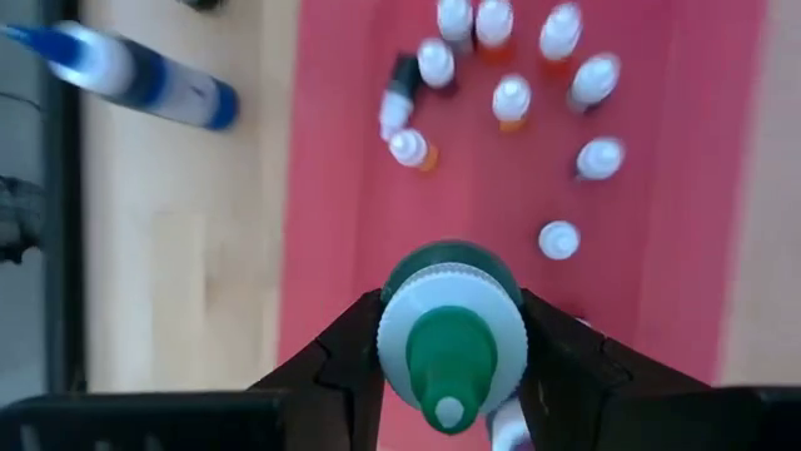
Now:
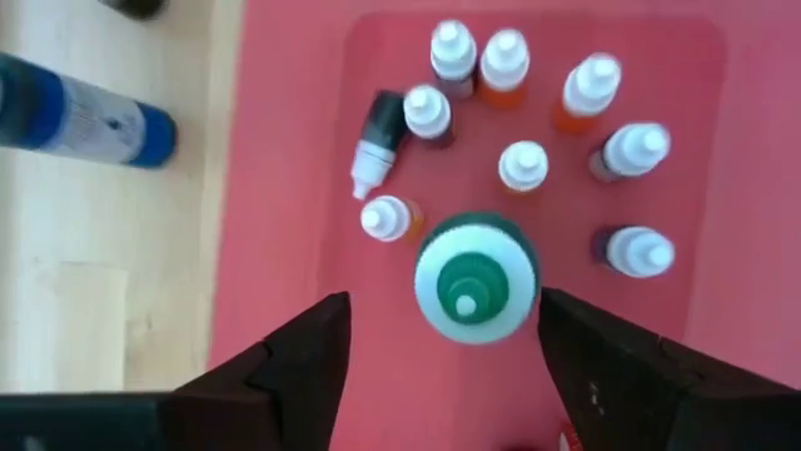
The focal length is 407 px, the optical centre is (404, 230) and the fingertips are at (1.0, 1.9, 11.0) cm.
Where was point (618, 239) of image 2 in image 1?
[585, 155]
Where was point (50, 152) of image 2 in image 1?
[155, 112]
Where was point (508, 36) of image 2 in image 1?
[493, 2]
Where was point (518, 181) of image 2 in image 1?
[506, 114]
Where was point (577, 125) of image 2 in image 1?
[552, 68]
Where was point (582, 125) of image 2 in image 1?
[556, 68]
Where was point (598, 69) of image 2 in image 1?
[561, 15]
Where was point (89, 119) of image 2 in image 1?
[182, 87]
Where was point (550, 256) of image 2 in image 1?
[536, 176]
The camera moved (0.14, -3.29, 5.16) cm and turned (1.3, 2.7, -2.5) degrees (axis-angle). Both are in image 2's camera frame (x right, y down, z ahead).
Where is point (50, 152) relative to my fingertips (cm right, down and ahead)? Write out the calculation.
Same point in image 1: (155, 112)
Lens distortion: small
Without the rotation = (155, 112) rotated by (-1.3, -2.7, 2.5) degrees = (135, 107)
Shift in x = 135 - 50 = 85 px
Pixels from centre = 135 - 404 = -269 px
Depth = (focal length × move right - pixels from centre × move ahead) / shift = (407 × 0.14 - (-269) × 5.16) / 85 = (56.98 - (-1388.04)) / 85 = 1445.02 / 85 = 17.0 cm
Right of the camera ≈ -15.0 cm
Down from the camera ≈ -3.3 cm
From the fingertips = (right, down, depth) - fingertips = (-15.0, -3.3, 17.0) - (1.0, 1.9, 11.0) = (-16.0, -5.2, 6.0) cm
Between the fingers? no
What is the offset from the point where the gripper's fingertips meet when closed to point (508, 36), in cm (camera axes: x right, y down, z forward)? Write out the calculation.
Same point in image 1: (493, 2)
Lens distortion: small
Without the rotation = (493, 2) rotated by (-1.3, -2.7, 2.5) degrees = (482, 20)
Shift in x = 482 - 508 = -26 px
Pixels from centre = 482 - 404 = 78 px
Depth = (focal length × move right - pixels from centre × move ahead) / shift = (407 × 0.14 - 78 × 5.16) / (-26) = (56.98 - 402.48) / (-26) = -345.5 / (-26) = 13.3 cm
Right of the camera = (x - centre x) × depth / focal length = (508 - 404) × 13.3 / 407 = 3.4 cm
Down from the camera = (y - centre y) × depth / focal length = (36 - 230) × 13.3 / 407 = -6.3 cm
From the fingertips = (right, down, depth) - fingertips = (3.4, -6.3, 13.3) - (1.0, 1.9, 11.0) = (2.4, -8.2, 2.3) cm
Between the fingers? no
